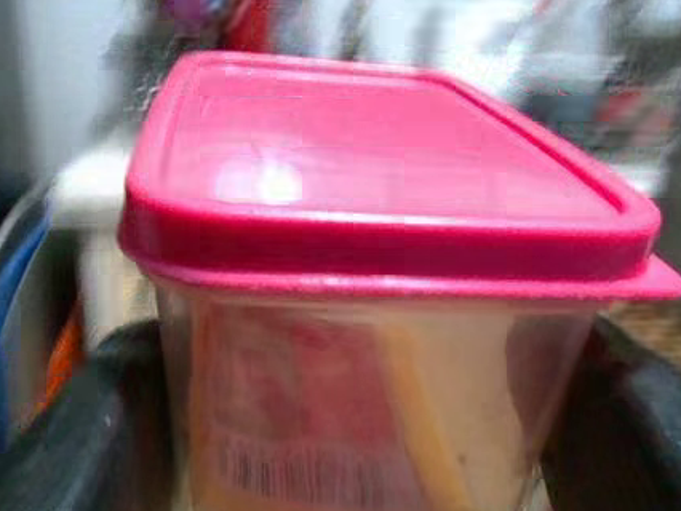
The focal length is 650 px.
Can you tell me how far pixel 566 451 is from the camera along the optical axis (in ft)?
0.289

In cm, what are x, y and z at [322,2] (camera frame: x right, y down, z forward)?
(-3.4, -44.0, 112.8)

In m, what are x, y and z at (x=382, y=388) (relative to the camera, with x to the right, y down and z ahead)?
(0.005, 0.016, 0.078)

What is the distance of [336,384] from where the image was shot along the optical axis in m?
0.077

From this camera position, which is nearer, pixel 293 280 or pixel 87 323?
pixel 293 280

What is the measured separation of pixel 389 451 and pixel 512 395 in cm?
1.8

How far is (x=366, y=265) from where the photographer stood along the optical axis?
65 mm

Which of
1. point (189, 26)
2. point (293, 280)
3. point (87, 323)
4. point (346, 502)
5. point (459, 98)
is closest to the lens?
point (293, 280)

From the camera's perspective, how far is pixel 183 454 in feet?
0.279

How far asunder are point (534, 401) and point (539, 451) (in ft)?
0.041

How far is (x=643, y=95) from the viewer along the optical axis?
3.199 feet

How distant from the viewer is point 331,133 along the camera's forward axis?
100mm

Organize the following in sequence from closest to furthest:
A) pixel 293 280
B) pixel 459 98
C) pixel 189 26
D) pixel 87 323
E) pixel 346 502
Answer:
1. pixel 293 280
2. pixel 346 502
3. pixel 459 98
4. pixel 87 323
5. pixel 189 26

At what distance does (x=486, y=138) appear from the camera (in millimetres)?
108

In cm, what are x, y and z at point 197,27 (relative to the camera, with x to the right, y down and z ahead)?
(-19.8, -31.3, 88.2)

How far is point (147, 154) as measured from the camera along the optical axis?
0.248 feet

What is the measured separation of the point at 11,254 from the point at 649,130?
871 millimetres

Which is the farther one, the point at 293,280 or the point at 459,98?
the point at 459,98

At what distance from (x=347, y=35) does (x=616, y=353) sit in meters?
1.148

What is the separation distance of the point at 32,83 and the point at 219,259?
108.6 centimetres

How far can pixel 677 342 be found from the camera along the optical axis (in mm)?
705

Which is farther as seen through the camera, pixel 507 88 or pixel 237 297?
pixel 507 88
